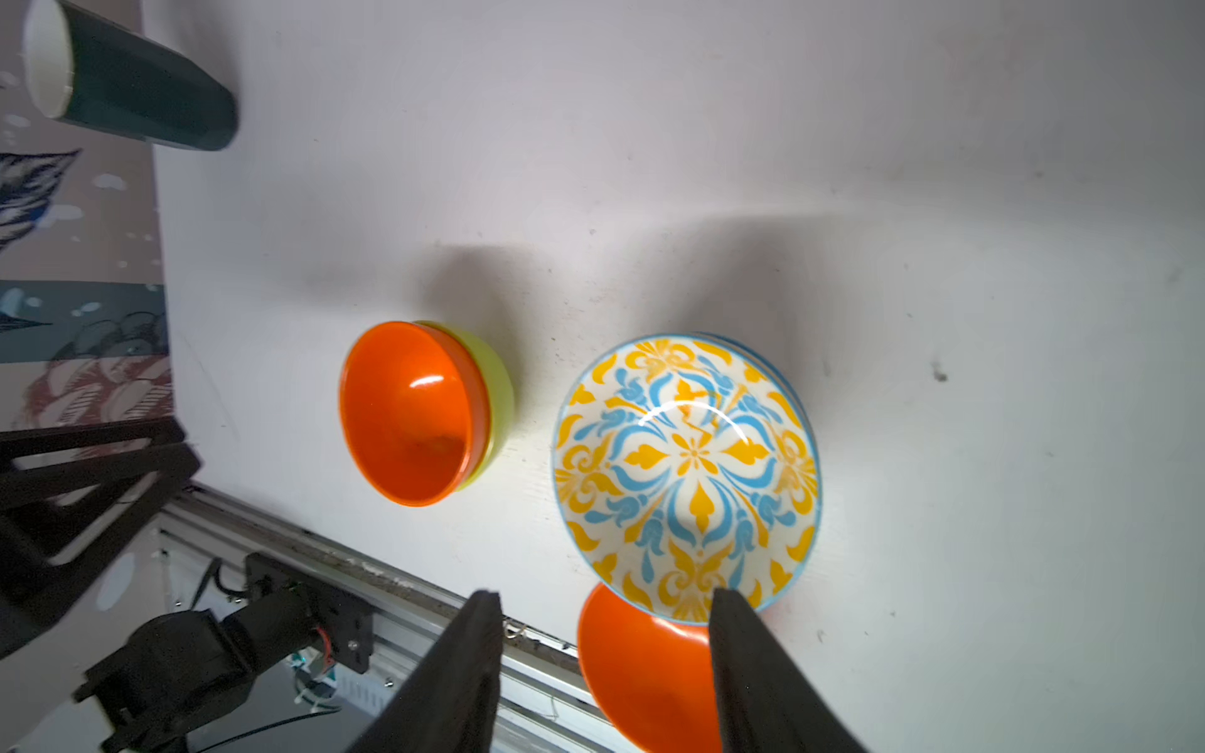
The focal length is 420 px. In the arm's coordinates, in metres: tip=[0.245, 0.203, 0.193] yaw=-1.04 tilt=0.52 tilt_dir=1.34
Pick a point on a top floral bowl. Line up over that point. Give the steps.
Top floral bowl: at (684, 445)
Spot straight below the gripper: (706, 446)
Gap right in the image ≈ -0.011 m
Gap up in the image ≈ -0.001 m
Image right, in the arm's axes = (cos(yaw), sin(yaw)) = (cos(-1.04), sin(-1.04)) = (0.506, -0.862)
Image up, in the arm's axes = (-sin(yaw), cos(yaw)) = (0.862, 0.506)
Move = gap right × image right + gap up × image up = -0.011 × (0.506, -0.862) + (-0.001) × (0.862, 0.506) = (-0.006, 0.009) m
Target = tip + move = (0.245, 0.203) + (-0.006, 0.009) = (0.239, 0.212) m
Length of the move = √((-0.006)² + 0.009²) = 0.011 m
Lined up already (within 0.02 m)? 0.011 < 0.02, so yes
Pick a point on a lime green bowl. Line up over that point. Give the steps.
Lime green bowl: at (499, 390)
Spot straight below the gripper: (706, 446)
Gap right in the image ≈ -0.138 m
Gap up in the image ≈ 0.017 m
Image right, in the arm's axes = (cos(yaw), sin(yaw)) = (cos(-1.04), sin(-1.04)) = (0.506, -0.862)
Image up, in the arm's axes = (-sin(yaw), cos(yaw)) = (0.862, 0.506)
Move = gap right × image right + gap up × image up = -0.138 × (0.506, -0.862) + 0.017 × (0.862, 0.506) = (-0.055, 0.128) m
Target = tip + move = (0.245, 0.203) + (-0.055, 0.128) = (0.190, 0.331) m
Length of the move = √((-0.055)² + 0.128²) = 0.139 m
Lined up already (within 0.02 m)? 0.139 ≥ 0.02, so no
